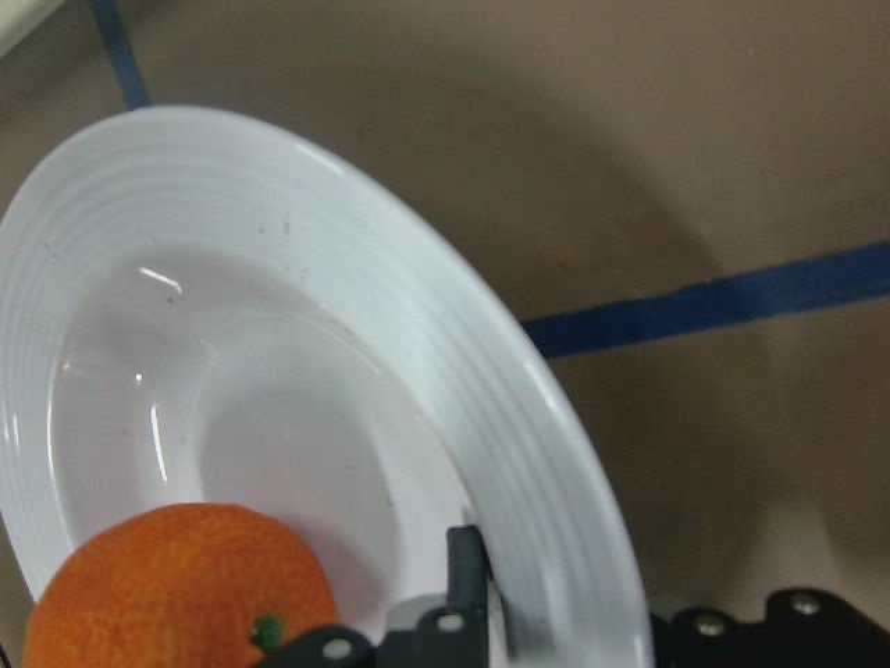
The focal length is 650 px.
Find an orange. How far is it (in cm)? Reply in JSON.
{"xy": [189, 585], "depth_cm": 15.4}
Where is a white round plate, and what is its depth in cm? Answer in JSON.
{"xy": [237, 326], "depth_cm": 17.5}
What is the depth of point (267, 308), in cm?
16.4
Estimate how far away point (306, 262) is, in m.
0.129
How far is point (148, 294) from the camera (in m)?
0.169
